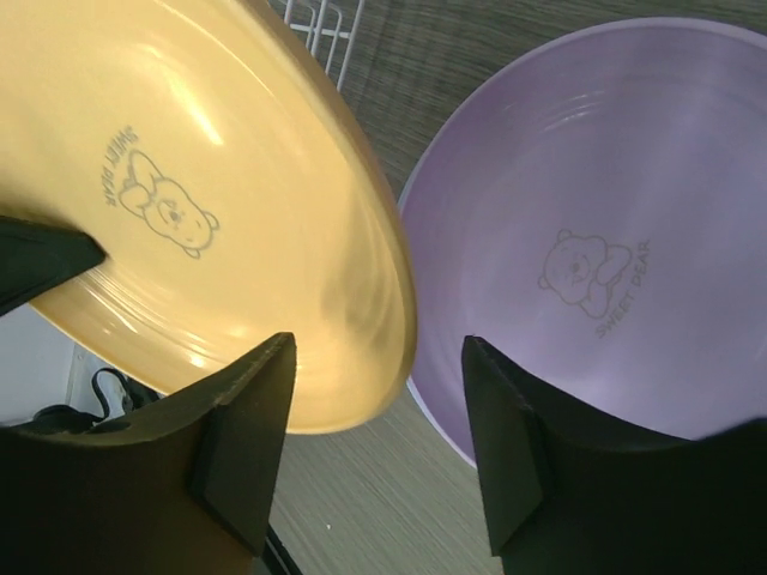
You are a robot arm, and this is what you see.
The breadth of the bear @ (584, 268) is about 3.4 centimeters.
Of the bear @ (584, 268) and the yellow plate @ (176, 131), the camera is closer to the yellow plate.
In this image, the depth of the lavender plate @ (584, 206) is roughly 21.8 centimeters.
